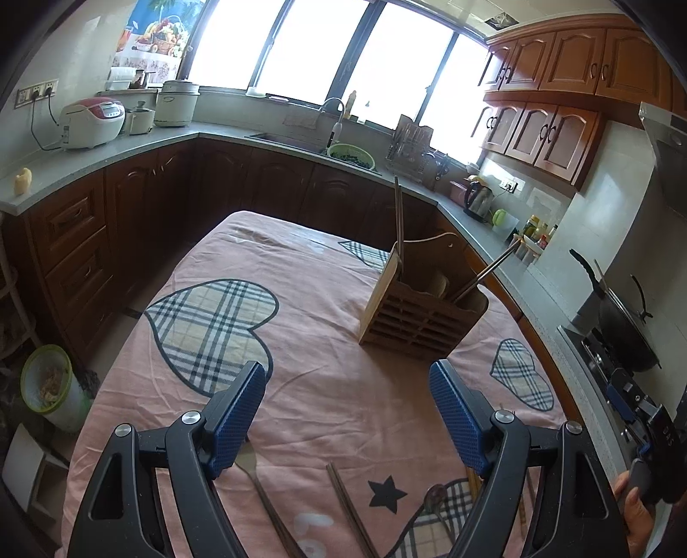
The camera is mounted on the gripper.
> Please tell me the depth of the spot at (231, 87) as seen from the camera. (in feet) Leave out the unit.
5.3
> Please tell me the depth of the spot at (383, 154) as seen from the camera. (in feet) Leave out the unit.
6.4
> Please tell me the depth of the spot at (482, 189) as seen from the camera. (in feet) Leave out the unit.
5.2
> Please tell me the depth of the spot at (238, 363) as seen from the camera. (in feet) Leave out the unit.
1.0
> Please tell me the depth of the spot at (552, 384) as seen from the camera. (in feet) Leave out the unit.
1.7
